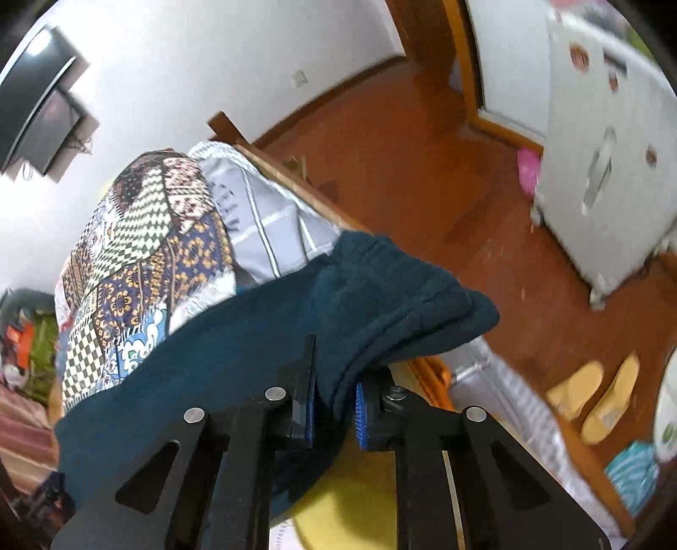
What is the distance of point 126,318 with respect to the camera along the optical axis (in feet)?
1.026

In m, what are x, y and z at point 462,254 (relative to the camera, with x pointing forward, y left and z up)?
(0.703, -0.391, 0.080)

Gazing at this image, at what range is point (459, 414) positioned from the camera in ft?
0.223

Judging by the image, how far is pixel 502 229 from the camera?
0.677 m

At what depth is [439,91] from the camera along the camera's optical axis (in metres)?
1.107

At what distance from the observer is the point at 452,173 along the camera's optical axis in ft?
2.760

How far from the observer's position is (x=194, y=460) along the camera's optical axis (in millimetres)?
49

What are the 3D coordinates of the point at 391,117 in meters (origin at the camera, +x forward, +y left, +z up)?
(1.131, -0.313, 0.840)

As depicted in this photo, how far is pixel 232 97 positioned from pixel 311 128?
1.681ft

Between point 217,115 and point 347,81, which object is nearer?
point 217,115

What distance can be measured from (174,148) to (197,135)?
0.496 feet

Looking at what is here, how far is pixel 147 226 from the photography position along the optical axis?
392 millimetres

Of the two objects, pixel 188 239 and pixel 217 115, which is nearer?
pixel 188 239

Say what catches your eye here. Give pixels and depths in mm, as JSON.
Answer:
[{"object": "red-brown wooden floor", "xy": [423, 169], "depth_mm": 904}]

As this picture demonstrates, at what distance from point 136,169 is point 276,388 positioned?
697 mm

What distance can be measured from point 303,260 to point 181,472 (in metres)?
0.240

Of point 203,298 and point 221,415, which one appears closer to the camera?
point 221,415

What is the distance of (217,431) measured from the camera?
0.063 metres
